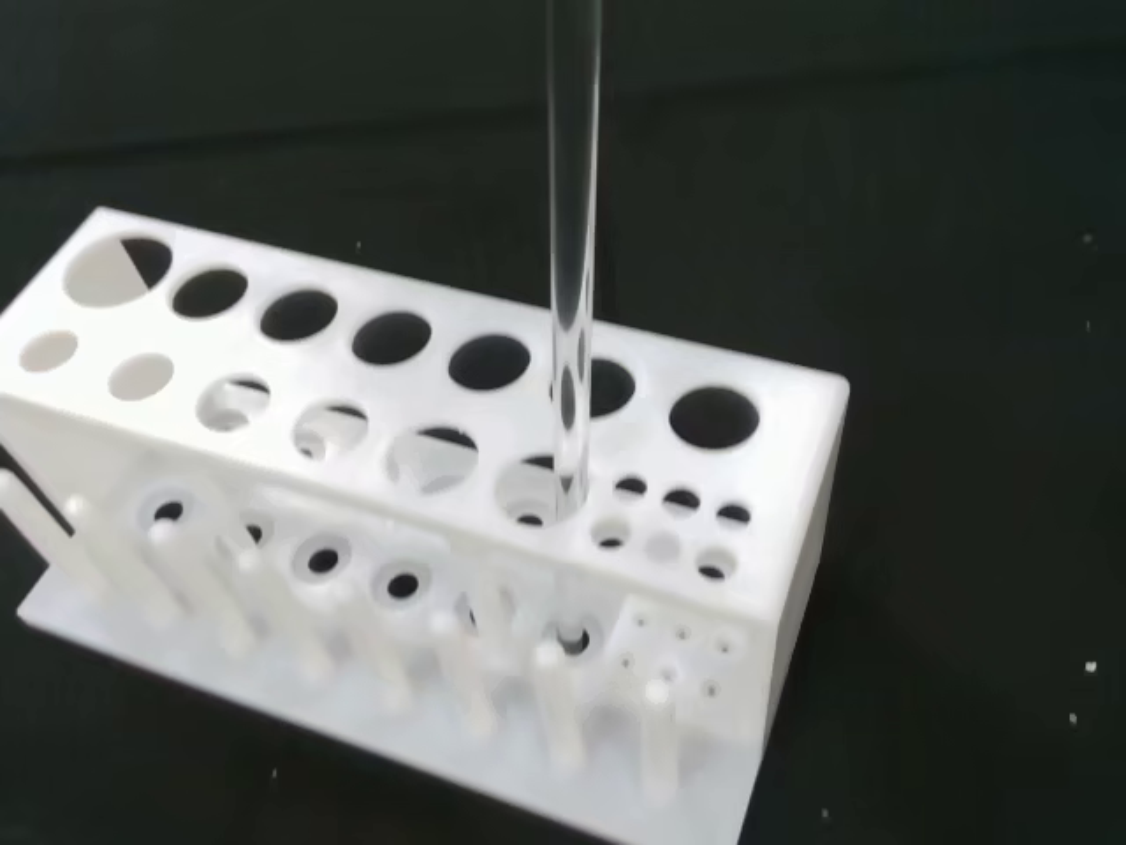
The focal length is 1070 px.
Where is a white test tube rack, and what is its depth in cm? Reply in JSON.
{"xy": [782, 530], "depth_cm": 23.7}
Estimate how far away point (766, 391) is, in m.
0.26
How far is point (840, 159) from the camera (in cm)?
44.1
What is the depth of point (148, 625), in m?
0.33
